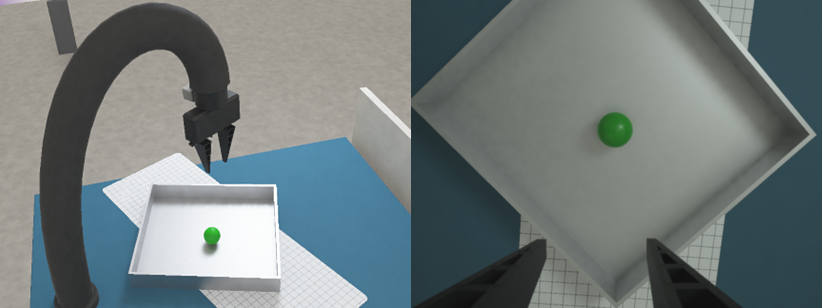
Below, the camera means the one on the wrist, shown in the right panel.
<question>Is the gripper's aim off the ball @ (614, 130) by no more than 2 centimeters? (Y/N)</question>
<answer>N</answer>
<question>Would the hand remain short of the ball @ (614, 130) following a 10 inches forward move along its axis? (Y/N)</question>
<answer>N</answer>
